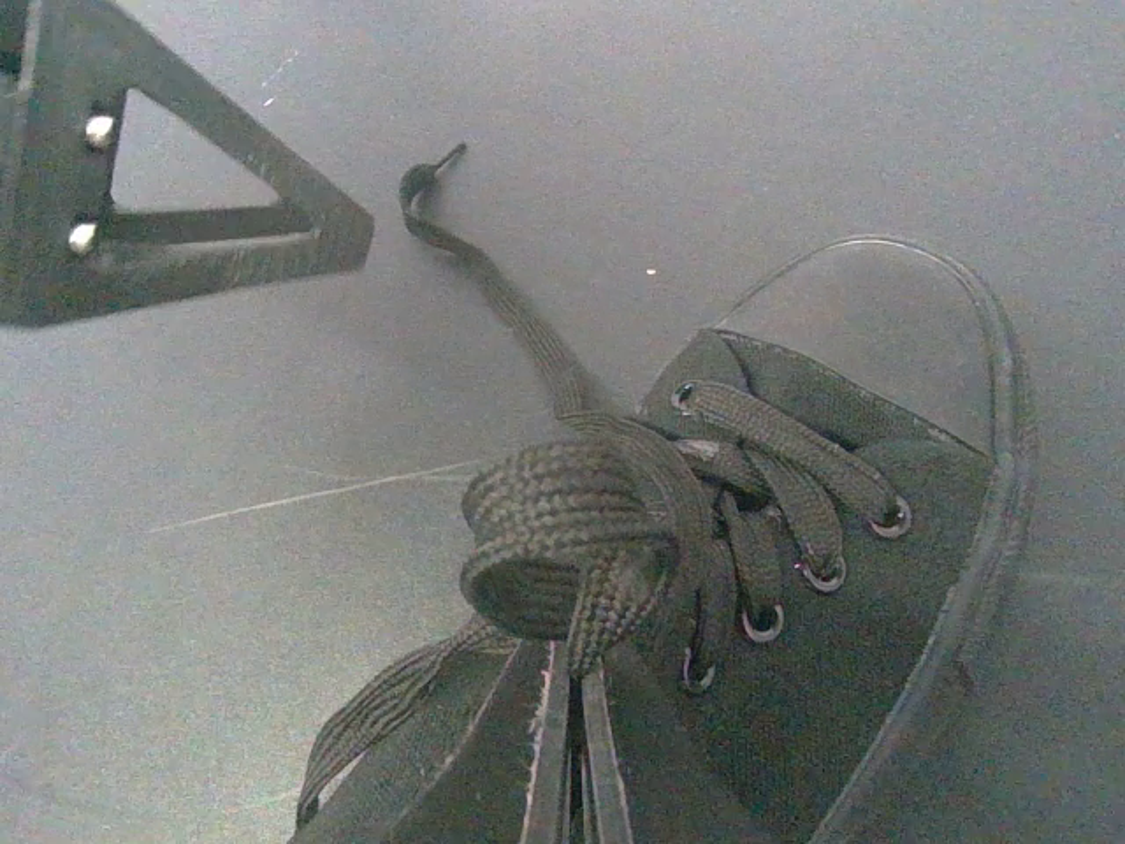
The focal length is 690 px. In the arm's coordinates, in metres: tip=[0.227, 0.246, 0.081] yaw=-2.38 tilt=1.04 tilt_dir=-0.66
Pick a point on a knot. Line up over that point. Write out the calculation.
Knot: pixel (572, 561)
Spot straight below the gripper: (575, 663)
Error right in the image ≈ 0.004 m
Error up in the image ≈ 0.009 m
Image right, in the arm's axes = (cos(yaw), sin(yaw)) = (cos(-2.38), sin(-2.38)) = (-0.724, -0.690)
Image up, in the arm's axes = (-sin(yaw), cos(yaw)) = (0.690, -0.724)
Move = error right · image right + error up · image up = 0.004 · (-0.724, -0.690) + 0.009 · (0.690, -0.724) = (0.003, -0.009) m
New position = tip + move = (0.227, 0.246) + (0.003, -0.009) = (0.230, 0.237) m
Length of the move = √(0.003² + (-0.009)²) = 0.009 m
Lined up to begin with (within 0.02 m)? 0.009 < 0.02, so yes
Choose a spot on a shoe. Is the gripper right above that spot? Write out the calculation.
Shoe: pixel (732, 593)
Spot straight below the gripper: (575, 663)
Error right in the image ≈ 0.023 m
Error up in the image ≈ 0.015 m
Image right, in the arm's axes = (cos(yaw), sin(yaw)) = (cos(-2.38), sin(-2.38)) = (-0.724, -0.690)
Image up, in the arm's axes = (-sin(yaw), cos(yaw)) = (0.690, -0.724)
Move = error right · image right + error up · image up = 0.023 · (-0.724, -0.690) + 0.015 · (0.690, -0.724) = (-0.006, -0.027) m
New position = tip + move = (0.227, 0.246) + (-0.006, -0.027) = (0.221, 0.219) m
Length of the move = √((-0.006)² + (-0.027)²) = 0.028 m
Lined up (within 0.02 m)? 0.028 ≥ 0.02, so no
